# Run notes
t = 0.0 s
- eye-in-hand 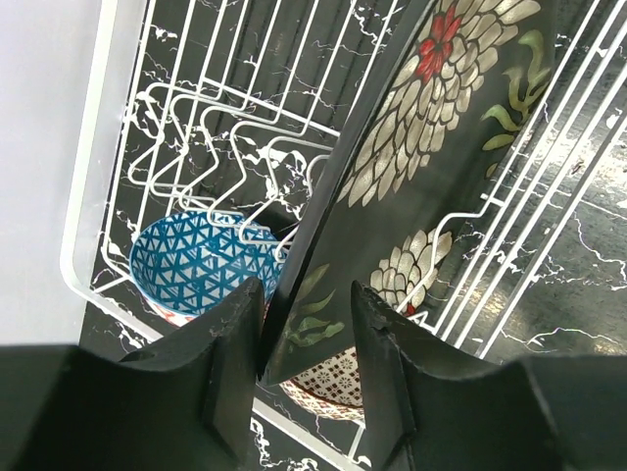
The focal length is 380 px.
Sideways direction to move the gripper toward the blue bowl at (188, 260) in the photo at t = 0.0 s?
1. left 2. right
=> 1.
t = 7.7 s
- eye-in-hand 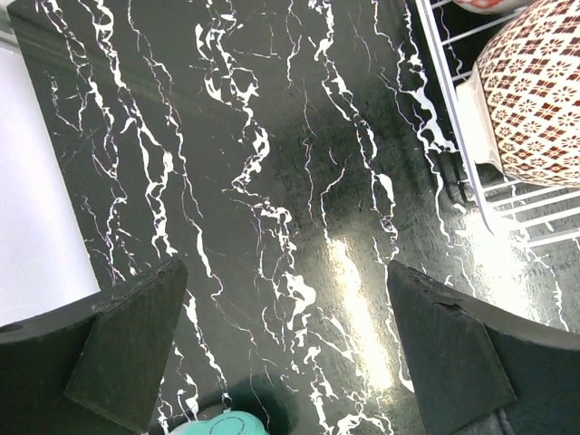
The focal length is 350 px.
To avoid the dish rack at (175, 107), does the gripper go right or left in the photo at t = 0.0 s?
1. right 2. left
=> 1.
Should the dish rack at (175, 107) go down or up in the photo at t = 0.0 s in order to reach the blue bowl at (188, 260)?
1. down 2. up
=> 1.
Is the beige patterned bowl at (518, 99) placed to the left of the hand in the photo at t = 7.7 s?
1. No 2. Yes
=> 1.
